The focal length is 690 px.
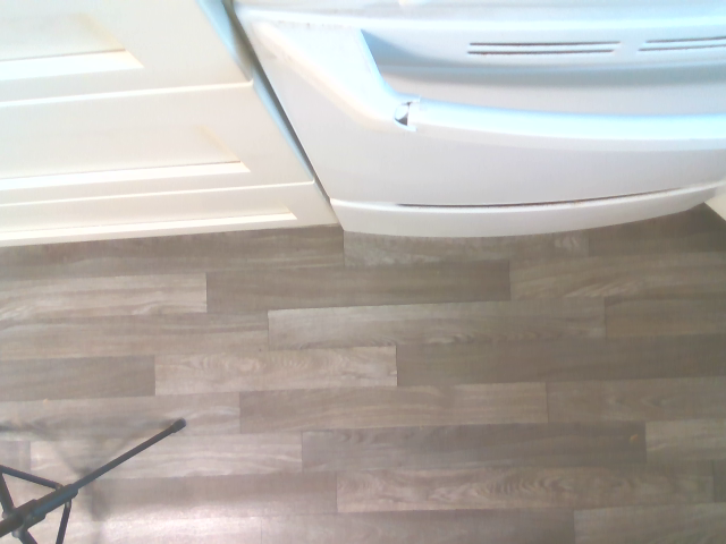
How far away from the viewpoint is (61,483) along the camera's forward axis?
137.0 centimetres

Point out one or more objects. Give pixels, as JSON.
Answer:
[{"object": "handle", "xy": [511, 125]}]
